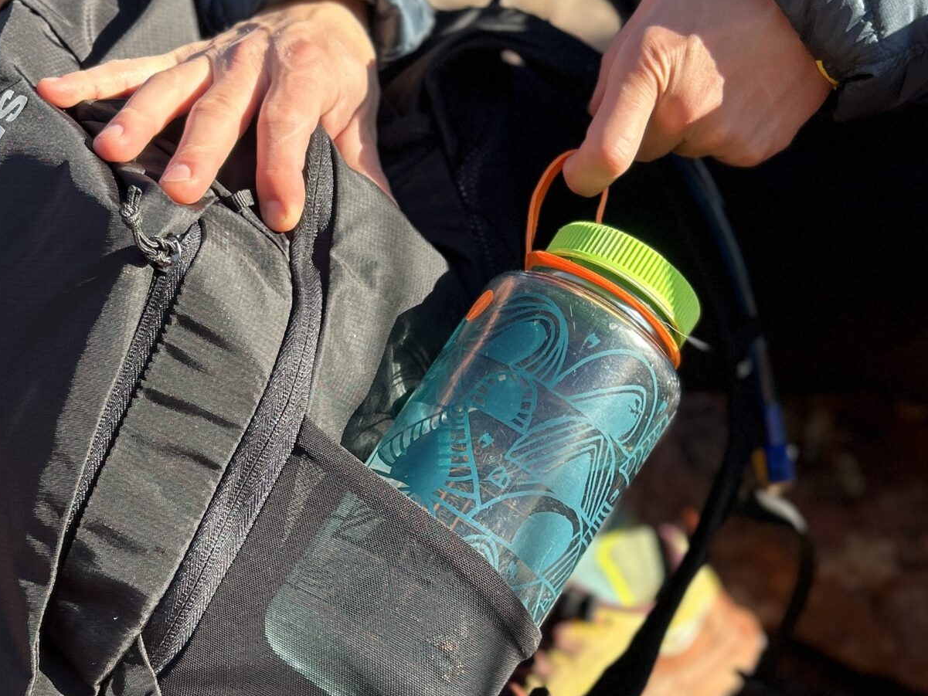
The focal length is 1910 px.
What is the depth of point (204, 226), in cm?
68.0
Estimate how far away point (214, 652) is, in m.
0.680
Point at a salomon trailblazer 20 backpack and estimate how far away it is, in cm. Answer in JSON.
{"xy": [245, 563], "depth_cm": 68.3}
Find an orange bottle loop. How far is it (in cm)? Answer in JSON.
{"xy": [585, 270], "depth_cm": 73.3}
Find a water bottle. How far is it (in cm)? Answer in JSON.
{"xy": [547, 405], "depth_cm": 72.1}
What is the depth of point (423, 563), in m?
0.684
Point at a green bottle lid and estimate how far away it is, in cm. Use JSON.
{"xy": [632, 270], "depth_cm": 73.3}
